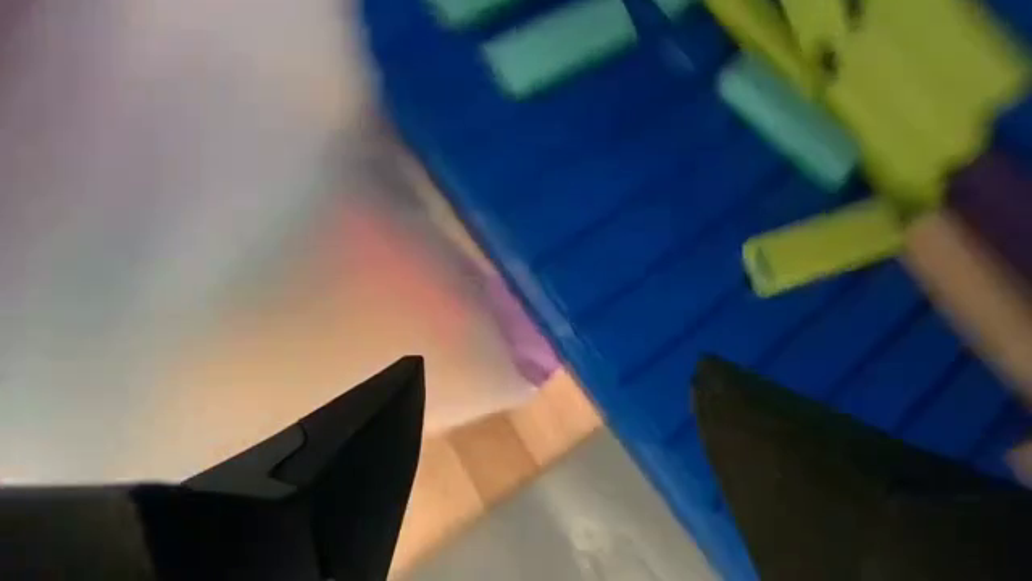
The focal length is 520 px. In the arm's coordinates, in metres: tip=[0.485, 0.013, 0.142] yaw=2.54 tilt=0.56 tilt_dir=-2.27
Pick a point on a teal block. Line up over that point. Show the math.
Teal block: at (539, 54)
Going straight down, the gripper lands at: (520, 389)
Offset right in the image ≈ 0.006 m
Offset up in the image ≈ 0.157 m
Image right, in the arm's axes = (cos(yaw), sin(yaw)) = (cos(2.54), sin(2.54)) = (-0.824, 0.566)
Image up, in the arm's axes = (-sin(yaw), cos(yaw)) = (-0.566, -0.824)
Move = offset right · image right + offset up · image up = 0.006 · (-0.824, 0.566) + 0.157 · (-0.566, -0.824) = (-0.094, -0.126) m
Goal = tip + move = (0.485, 0.013) + (-0.094, -0.126) = (0.391, -0.113) m
Length of the move = √((-0.094)² + (-0.126)²) = 0.157 m
Lined up before the move (within 0.02 m)? 0.157 ≥ 0.02, so no
